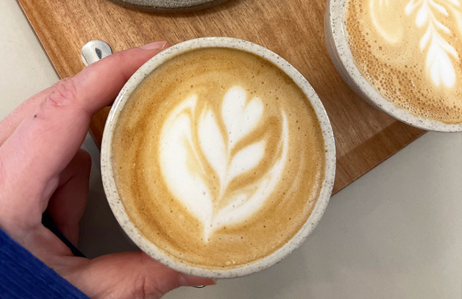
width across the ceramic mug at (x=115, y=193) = 9.2cm.
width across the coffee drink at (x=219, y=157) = 8.4cm.
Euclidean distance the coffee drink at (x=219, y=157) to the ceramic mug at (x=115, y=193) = 4.3cm.
